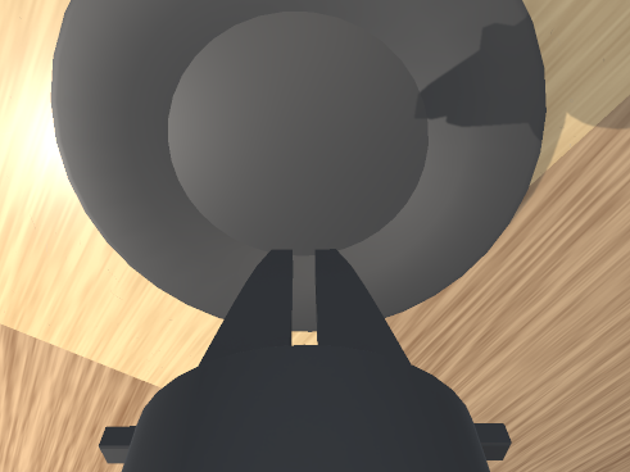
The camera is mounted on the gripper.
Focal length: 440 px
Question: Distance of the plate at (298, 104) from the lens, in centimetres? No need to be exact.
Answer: About 22 centimetres.

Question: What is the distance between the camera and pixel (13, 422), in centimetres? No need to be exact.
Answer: Its depth is about 39 centimetres.

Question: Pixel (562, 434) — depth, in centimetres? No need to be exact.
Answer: That's 39 centimetres.

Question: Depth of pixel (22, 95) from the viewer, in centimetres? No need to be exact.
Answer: Pixel (22, 95) sits about 23 centimetres away.

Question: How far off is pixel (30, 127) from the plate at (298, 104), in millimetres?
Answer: 146 millimetres or so.

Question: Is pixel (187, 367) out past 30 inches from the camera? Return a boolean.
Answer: False

